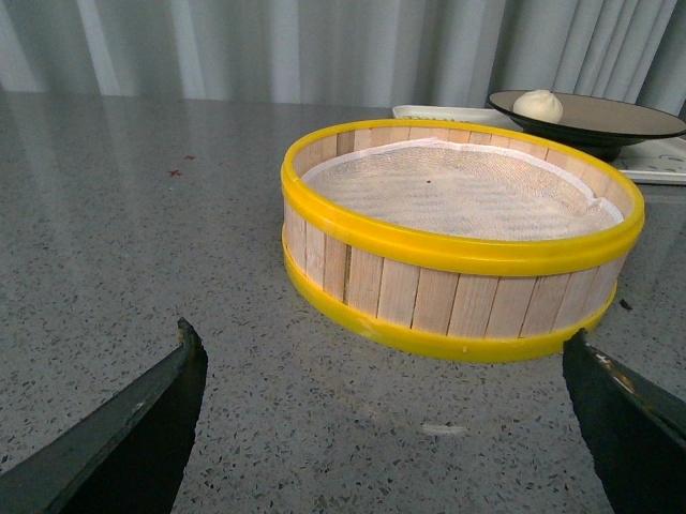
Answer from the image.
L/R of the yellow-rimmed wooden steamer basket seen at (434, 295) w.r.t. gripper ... right
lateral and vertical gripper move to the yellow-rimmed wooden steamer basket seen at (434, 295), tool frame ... 33 mm right / 40 mm down
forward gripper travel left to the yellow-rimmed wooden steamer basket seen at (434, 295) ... 84 mm
